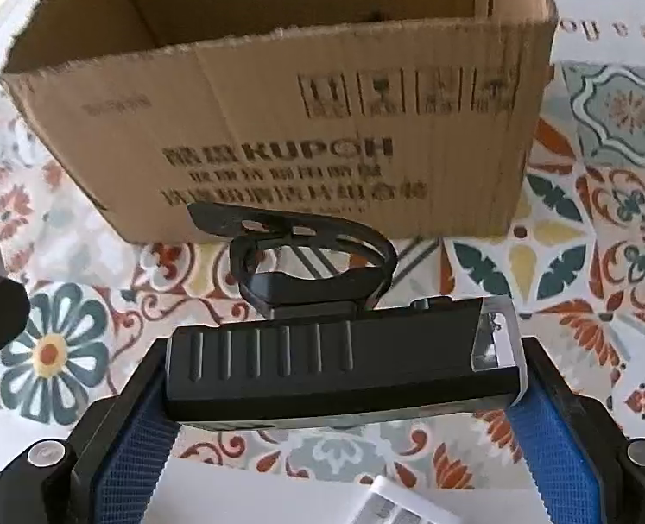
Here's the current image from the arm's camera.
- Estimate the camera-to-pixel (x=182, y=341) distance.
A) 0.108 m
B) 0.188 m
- A
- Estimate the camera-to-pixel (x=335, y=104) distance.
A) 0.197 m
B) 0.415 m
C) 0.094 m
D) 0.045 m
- A
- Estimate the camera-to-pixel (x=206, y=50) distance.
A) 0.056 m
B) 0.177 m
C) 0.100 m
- B
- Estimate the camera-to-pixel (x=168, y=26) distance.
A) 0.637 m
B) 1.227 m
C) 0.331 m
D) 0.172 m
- C
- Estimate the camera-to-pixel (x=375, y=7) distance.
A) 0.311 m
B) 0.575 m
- A
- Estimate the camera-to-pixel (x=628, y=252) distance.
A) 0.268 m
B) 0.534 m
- A
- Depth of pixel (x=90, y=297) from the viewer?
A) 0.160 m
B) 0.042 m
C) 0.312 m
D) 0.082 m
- C
